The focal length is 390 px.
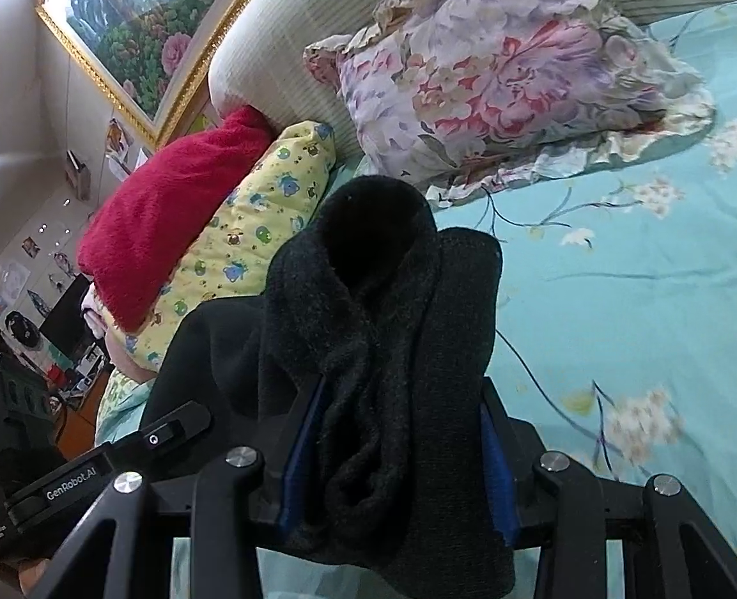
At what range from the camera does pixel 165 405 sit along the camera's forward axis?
213 millimetres

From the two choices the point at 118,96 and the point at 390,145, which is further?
the point at 118,96

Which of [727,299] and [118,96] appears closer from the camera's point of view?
[727,299]

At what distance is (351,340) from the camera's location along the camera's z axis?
4.55 inches

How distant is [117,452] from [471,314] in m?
0.180

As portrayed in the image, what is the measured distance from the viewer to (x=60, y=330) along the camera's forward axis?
2107 mm

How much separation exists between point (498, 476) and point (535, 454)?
1.0cm

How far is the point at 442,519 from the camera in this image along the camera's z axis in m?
0.099

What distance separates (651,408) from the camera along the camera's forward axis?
0.162 m

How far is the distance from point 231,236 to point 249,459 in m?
0.563

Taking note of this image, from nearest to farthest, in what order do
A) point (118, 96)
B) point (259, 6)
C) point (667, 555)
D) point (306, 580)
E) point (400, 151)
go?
1. point (667, 555)
2. point (306, 580)
3. point (400, 151)
4. point (259, 6)
5. point (118, 96)

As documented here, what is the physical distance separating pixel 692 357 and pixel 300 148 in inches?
23.96

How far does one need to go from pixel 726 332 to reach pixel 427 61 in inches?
14.82

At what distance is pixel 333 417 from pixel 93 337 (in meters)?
2.867

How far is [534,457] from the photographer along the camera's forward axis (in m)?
0.081

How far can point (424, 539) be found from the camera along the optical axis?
9.9 cm

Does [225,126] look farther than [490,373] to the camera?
Yes

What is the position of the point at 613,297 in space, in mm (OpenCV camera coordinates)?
(156, 0, 217)

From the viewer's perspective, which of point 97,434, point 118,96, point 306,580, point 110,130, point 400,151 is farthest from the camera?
point 110,130

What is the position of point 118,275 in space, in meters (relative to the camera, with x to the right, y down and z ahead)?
(-0.394, -0.033, 0.528)

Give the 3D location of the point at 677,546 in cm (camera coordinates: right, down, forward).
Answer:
(5.9, 5.0, 4.7)

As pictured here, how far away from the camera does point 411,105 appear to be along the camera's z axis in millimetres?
400

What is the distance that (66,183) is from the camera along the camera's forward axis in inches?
87.82
